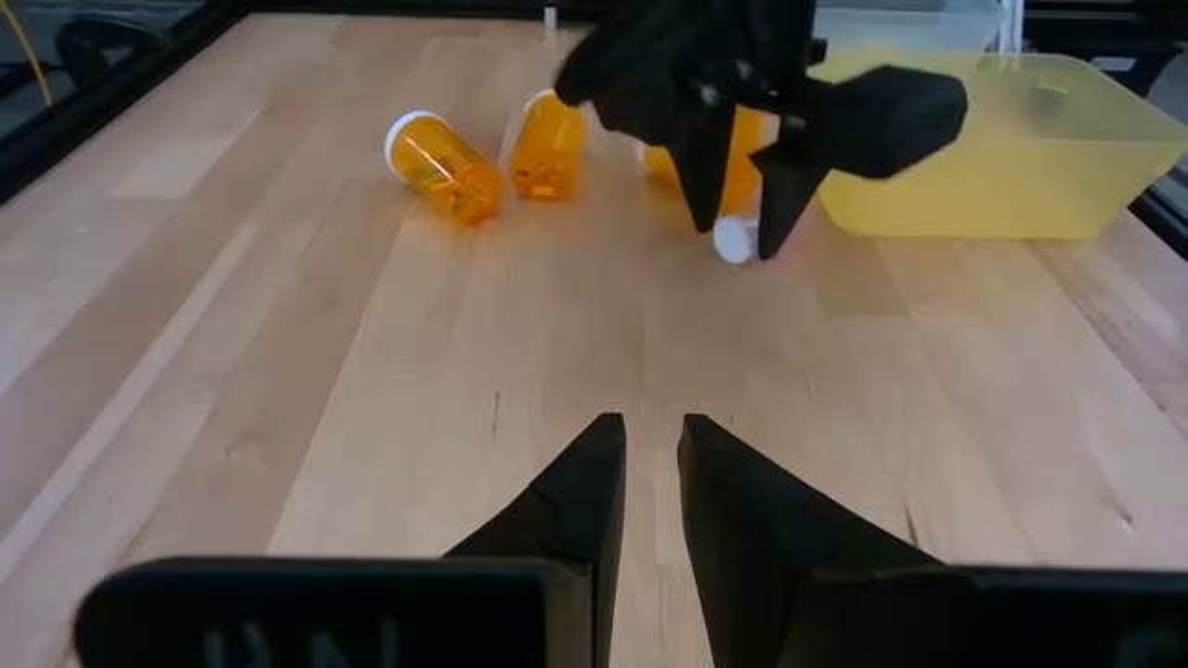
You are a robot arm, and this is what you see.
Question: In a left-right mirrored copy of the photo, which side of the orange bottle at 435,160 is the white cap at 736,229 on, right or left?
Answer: left

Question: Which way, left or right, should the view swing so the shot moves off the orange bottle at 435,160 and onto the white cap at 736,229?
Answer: right

